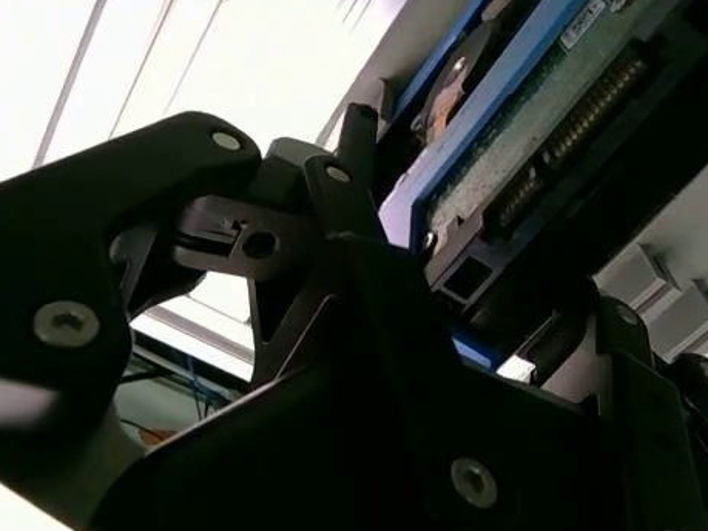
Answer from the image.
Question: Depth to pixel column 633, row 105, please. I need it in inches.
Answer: 3.4 inches

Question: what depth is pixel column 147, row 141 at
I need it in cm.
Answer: 9.8 centimeters

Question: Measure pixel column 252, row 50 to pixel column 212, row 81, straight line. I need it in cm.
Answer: 2.2 centimeters

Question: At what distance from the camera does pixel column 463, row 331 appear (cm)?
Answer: 11.2 centimeters

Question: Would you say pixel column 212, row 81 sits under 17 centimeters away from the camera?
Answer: No

